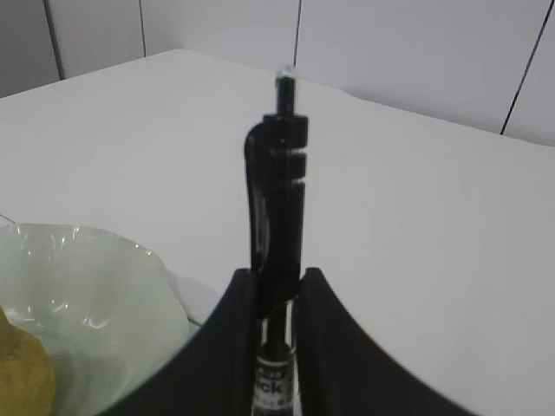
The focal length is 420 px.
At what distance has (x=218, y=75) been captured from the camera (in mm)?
841

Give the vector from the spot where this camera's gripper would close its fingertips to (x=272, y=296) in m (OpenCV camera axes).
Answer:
(-0.001, 0.002, -0.010)

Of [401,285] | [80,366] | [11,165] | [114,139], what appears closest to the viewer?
[80,366]

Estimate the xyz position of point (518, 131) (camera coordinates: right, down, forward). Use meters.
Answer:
(0.391, -0.098, 0.704)

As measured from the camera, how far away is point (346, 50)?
782 mm

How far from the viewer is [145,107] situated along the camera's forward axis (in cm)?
68.6

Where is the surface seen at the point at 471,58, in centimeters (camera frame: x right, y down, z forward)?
(30.7, -21.3, 68.7)

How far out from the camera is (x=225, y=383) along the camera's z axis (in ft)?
0.220

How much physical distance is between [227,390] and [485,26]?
2.400ft

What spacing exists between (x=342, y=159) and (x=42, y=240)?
0.379 meters

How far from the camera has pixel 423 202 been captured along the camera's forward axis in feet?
1.656

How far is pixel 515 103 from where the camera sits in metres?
0.687

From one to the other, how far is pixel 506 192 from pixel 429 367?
31.2 centimetres

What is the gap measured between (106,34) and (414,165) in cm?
85.9

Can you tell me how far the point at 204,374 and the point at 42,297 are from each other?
31.2cm

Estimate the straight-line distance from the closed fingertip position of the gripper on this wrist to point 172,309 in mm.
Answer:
187

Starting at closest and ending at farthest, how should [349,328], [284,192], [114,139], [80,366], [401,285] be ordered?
[349,328] < [284,192] < [80,366] < [401,285] < [114,139]

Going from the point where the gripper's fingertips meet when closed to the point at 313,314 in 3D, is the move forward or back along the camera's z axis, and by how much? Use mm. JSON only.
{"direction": "back", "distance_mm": 31}

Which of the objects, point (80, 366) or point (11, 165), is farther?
point (11, 165)

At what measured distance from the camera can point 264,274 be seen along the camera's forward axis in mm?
110

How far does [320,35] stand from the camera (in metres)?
0.793

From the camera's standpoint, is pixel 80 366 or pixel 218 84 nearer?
pixel 80 366

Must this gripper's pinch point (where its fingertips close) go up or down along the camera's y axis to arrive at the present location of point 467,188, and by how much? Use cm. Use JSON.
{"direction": "up", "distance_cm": 2.9}

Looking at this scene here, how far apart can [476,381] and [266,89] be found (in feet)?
1.999

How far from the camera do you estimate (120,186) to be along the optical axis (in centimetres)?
48.8

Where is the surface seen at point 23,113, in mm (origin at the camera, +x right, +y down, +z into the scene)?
(-377, -114, 633)

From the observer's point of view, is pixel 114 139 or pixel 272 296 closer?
pixel 272 296
